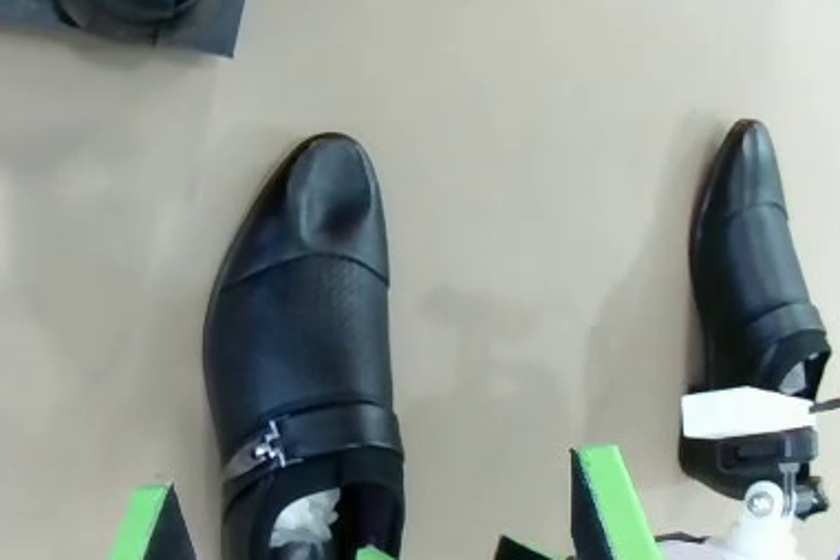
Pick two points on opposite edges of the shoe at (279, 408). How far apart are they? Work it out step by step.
True size ~ 9.0 cm
Edge pixels: (211, 414), (392, 400)
Size in the image = sqrt((392 - 211)**2 + (414 - 400)**2) = 182 px
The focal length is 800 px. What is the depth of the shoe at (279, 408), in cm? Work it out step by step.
Depth = focal length * true size / size in the image = 800 * 9.0 / 182 = 39.6 cm
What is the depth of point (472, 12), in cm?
47.4
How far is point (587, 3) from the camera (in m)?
0.508
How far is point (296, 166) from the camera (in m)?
0.408
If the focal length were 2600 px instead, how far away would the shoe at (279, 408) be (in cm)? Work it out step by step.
Depth = focal length * true size / size in the image = 2600 * 9.0 / 182 = 128.6 cm
